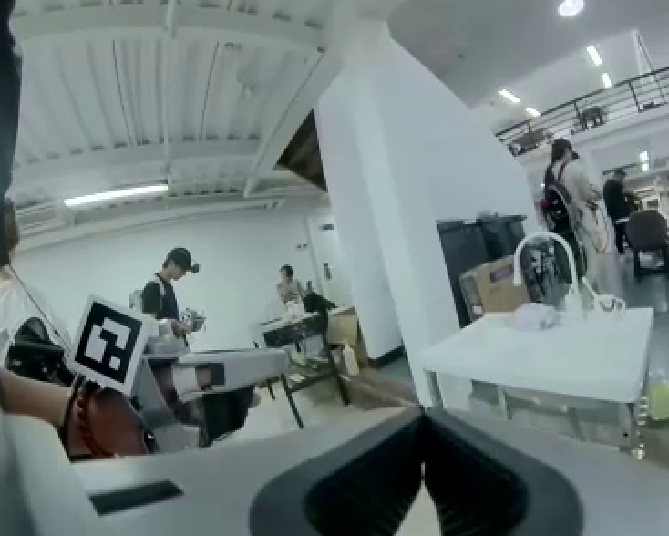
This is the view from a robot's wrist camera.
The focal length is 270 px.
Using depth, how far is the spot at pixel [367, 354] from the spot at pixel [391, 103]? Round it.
1.9 meters

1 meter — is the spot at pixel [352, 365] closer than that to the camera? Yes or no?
No

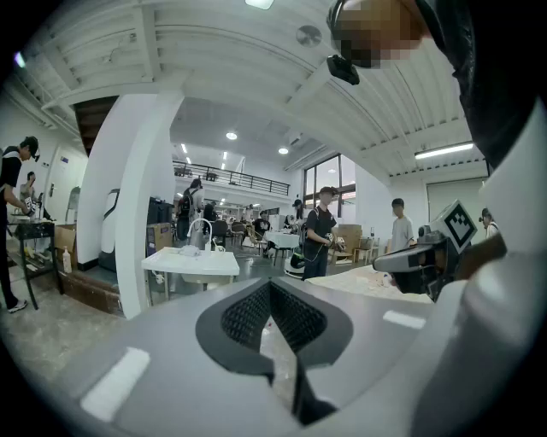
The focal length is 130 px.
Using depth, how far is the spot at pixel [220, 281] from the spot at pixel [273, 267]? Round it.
1.7 meters

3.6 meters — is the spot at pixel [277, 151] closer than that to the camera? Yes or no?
No

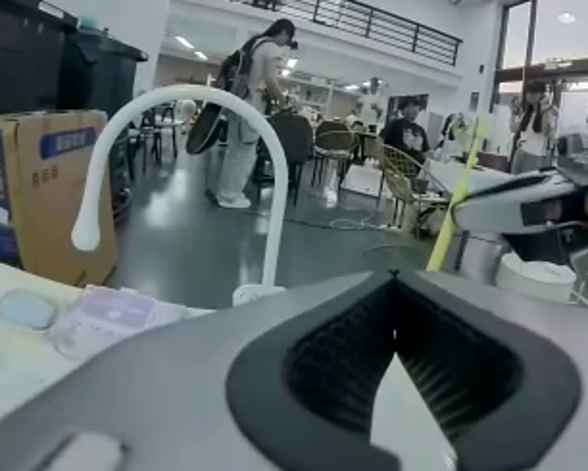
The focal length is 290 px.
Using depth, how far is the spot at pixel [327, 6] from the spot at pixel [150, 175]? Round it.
5.1 meters

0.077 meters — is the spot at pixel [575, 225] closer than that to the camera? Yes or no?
No

